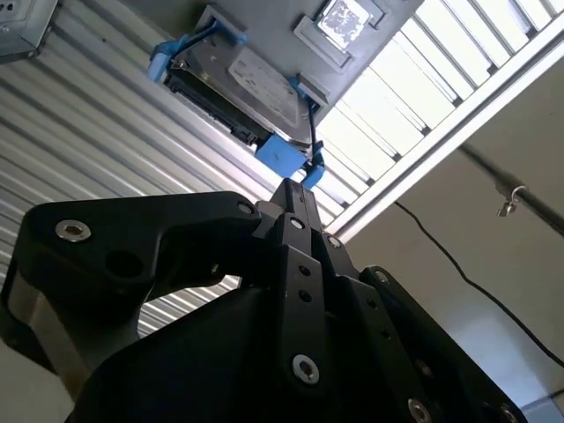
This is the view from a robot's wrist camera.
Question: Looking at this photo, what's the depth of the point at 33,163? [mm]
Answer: around 385mm

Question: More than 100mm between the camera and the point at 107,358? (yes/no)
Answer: no

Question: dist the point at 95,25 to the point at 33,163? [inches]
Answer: around 6.9in

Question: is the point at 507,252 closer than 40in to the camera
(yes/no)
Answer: yes

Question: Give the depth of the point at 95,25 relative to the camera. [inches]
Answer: around 12.3in

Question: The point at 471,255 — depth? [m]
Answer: around 0.603m

